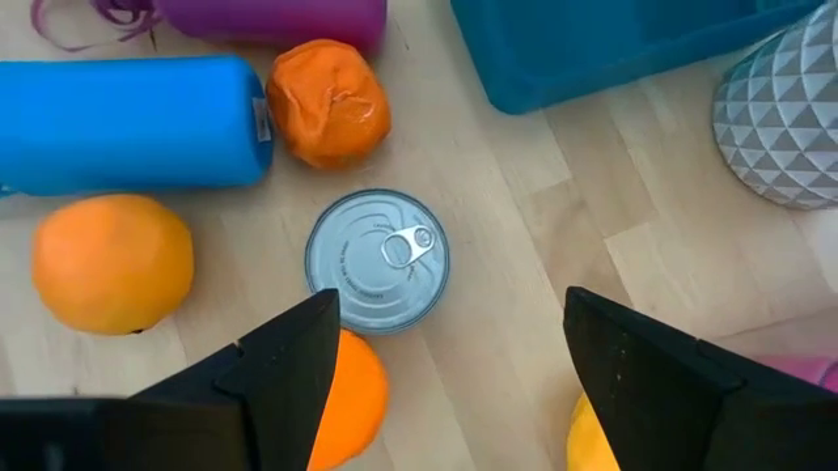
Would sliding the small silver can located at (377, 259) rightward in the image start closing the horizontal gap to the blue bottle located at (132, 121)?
No
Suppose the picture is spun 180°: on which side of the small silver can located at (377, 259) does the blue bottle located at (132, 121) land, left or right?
Right
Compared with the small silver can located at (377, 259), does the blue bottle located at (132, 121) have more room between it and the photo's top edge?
No
